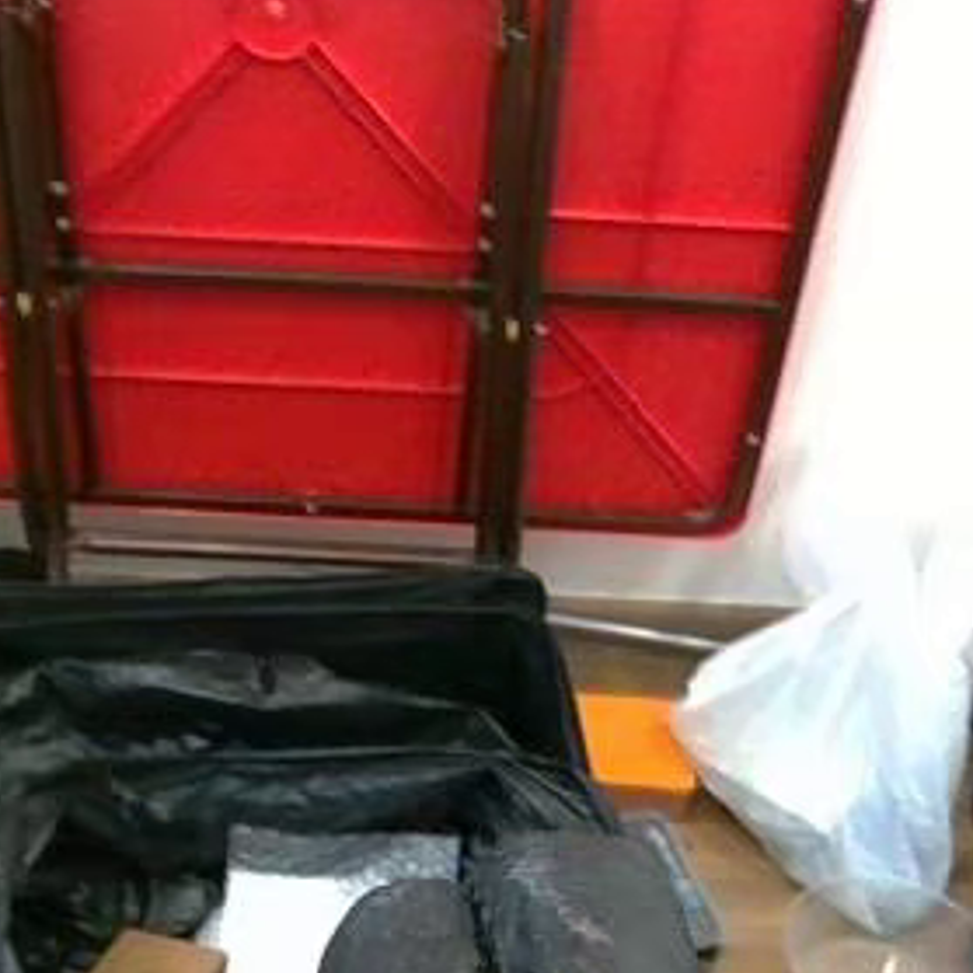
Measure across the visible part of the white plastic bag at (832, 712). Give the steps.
True span ≈ 31.9 cm
Endpoints: (791, 877), (881, 518)
Span in pixels = √((881 − 791)² + (877 − 518)²) = 370 px
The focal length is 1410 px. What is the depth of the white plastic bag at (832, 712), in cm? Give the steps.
Distance = focal length × true span / span in pixels = 1410 × 31.9 / 370 = 121.6 cm
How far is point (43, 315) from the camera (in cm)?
111.7
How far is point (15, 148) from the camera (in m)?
1.033
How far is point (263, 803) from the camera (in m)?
0.981
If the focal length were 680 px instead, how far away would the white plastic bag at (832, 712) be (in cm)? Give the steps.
Distance = focal length × true span / span in pixels = 680 × 31.9 / 370 = 58.6 cm
